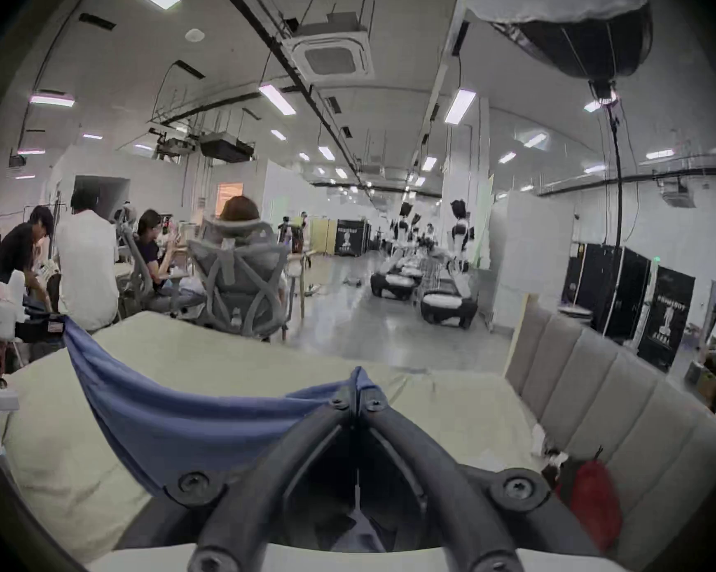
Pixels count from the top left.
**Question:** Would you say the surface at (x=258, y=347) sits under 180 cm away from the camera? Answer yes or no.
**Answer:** yes

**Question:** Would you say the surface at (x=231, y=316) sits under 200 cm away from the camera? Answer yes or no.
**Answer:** yes

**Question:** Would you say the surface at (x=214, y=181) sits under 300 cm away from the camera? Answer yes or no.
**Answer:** no

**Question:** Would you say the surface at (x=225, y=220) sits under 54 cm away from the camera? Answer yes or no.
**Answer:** no

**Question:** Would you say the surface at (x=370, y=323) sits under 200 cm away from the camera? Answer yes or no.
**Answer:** no

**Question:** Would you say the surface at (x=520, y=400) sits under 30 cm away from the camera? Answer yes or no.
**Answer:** no

